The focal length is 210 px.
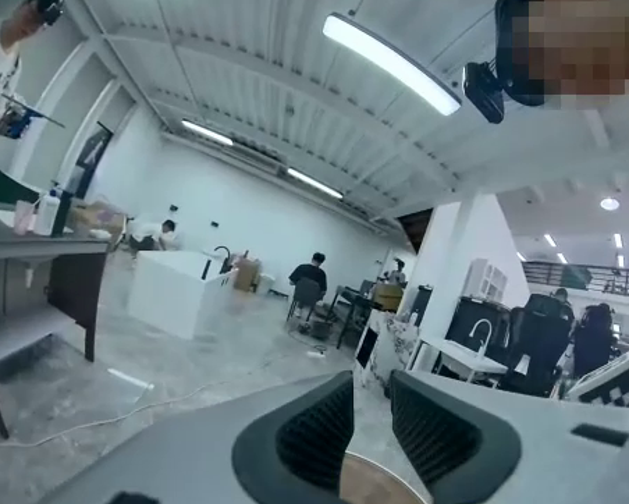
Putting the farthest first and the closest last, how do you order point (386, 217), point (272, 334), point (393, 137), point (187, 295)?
point (386, 217) → point (272, 334) → point (393, 137) → point (187, 295)

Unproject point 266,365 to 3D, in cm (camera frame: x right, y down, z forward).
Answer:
(-46.4, 99.5, 175.0)

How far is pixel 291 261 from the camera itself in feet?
15.768

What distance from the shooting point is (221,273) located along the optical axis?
229.2cm

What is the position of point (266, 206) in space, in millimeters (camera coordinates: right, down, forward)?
(-1077, -1002, 4741)

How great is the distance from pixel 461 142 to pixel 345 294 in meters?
2.623

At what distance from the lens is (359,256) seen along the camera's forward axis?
4.995 meters

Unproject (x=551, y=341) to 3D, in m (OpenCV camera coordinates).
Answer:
(1.653, 0.631, 0.805)

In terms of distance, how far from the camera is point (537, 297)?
0.997m

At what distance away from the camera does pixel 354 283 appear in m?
4.992

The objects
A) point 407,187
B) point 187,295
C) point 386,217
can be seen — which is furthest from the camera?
point 386,217

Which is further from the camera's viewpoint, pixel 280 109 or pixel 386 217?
pixel 386 217

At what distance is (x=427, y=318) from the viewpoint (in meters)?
1.901

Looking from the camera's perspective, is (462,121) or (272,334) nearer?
(462,121)

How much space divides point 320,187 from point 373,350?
3.141 meters

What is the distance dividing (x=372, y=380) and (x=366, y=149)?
2947 mm

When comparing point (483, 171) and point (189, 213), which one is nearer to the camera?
point (483, 171)

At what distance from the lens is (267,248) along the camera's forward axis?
4.750 meters

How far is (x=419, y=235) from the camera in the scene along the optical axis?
3696 mm

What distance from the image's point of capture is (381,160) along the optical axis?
261.3 centimetres

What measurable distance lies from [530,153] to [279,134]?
3.550 m

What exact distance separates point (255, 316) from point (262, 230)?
226.3 centimetres

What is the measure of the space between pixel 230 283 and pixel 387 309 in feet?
7.346
